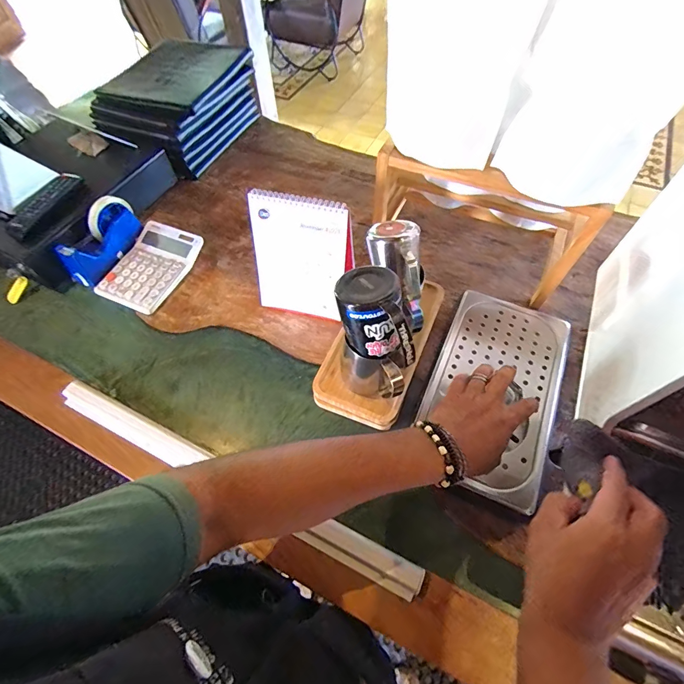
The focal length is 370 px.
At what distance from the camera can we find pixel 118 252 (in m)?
0.73

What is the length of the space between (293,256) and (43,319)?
0.49 metres

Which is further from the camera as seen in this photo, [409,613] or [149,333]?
[149,333]

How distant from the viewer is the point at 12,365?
2.146 feet

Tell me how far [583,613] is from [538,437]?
0.872ft

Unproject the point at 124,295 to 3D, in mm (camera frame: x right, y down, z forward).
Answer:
(-406, -86, 699)

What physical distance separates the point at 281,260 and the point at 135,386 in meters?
0.32

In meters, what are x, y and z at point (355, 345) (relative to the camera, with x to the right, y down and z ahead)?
(0.017, 0.005, 0.480)

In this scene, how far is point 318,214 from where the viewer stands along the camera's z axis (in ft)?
1.75

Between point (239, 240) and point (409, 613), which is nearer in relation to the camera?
point (409, 613)

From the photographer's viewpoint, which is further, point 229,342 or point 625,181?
point 229,342

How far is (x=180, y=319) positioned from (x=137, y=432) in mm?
213

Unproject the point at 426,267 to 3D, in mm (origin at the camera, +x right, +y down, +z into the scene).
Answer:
(164, -145, 729)

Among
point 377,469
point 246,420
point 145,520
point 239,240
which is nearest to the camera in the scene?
point 145,520

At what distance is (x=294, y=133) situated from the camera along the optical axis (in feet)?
3.24

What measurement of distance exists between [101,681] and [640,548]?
1.193 feet

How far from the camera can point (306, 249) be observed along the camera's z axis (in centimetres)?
58.4

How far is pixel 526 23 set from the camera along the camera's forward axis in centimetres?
40.7

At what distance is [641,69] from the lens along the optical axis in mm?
394

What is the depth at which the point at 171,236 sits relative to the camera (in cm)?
79.4

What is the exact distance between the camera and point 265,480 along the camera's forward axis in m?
0.33

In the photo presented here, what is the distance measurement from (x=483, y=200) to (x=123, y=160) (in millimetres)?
782

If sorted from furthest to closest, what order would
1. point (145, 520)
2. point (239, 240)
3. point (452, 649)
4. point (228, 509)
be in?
point (239, 240) > point (452, 649) > point (228, 509) > point (145, 520)
